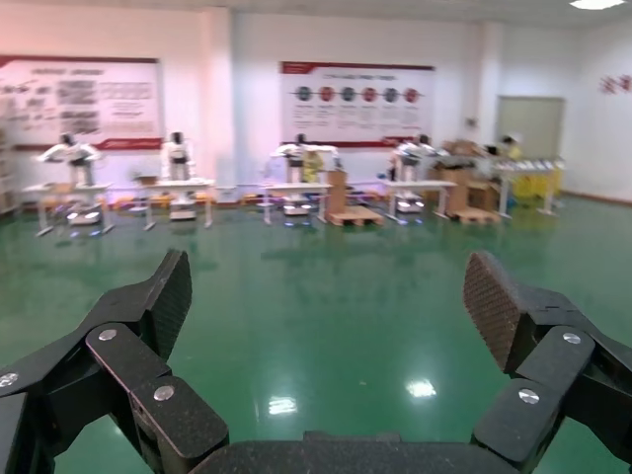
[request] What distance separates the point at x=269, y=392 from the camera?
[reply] 2.21 metres.
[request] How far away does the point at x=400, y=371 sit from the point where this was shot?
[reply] 2.33 metres.
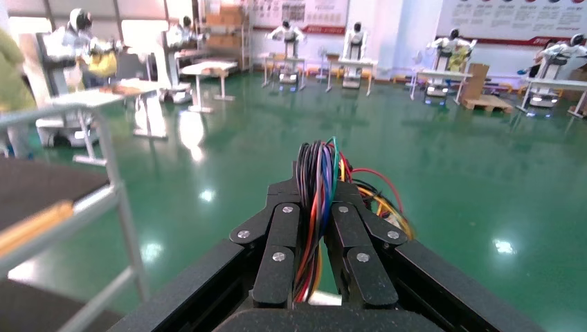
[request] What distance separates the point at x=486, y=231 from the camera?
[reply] 2.08 metres.
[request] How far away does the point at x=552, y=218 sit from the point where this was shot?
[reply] 2.17 metres.
